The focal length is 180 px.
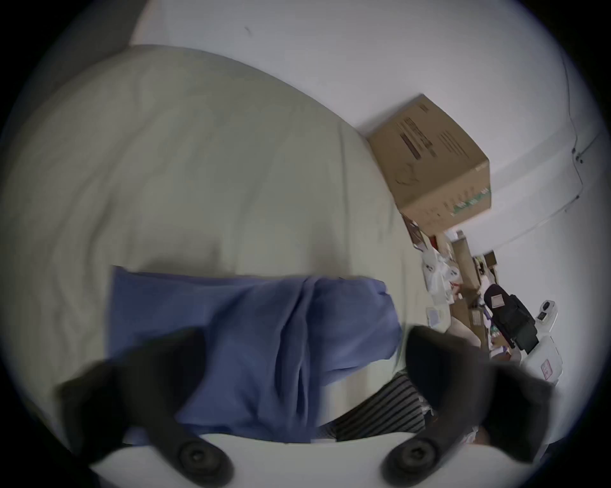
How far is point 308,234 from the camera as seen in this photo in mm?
307

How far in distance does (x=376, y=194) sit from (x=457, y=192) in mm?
425

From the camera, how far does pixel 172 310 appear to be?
0.115 m

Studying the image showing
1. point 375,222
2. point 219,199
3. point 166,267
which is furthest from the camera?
point 375,222

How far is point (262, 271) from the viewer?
229 millimetres

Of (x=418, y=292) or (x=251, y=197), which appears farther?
(x=418, y=292)

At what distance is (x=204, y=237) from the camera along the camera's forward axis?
196mm

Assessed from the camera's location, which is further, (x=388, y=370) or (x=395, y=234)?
(x=395, y=234)

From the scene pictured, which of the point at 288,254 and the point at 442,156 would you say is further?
the point at 442,156

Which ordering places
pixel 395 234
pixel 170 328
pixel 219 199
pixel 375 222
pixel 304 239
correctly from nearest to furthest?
pixel 170 328 < pixel 219 199 < pixel 304 239 < pixel 375 222 < pixel 395 234

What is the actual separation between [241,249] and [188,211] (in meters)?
0.084

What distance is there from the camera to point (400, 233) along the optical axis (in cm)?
63.2

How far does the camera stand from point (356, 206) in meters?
0.464

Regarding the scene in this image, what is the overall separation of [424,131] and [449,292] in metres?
0.840

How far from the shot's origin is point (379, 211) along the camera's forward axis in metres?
0.558

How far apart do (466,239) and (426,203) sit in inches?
46.08

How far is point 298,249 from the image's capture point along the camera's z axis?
0.279 meters

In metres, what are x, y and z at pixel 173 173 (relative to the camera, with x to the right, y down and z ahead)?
(-0.179, -0.097, 0.190)

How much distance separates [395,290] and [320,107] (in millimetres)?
807

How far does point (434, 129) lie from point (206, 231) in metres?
1.018

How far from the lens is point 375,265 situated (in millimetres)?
415

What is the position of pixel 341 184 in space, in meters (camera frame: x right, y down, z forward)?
(0.094, -0.159, 0.455)

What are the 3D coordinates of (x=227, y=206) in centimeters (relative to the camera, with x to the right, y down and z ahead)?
(-10.7, -5.3, 22.9)
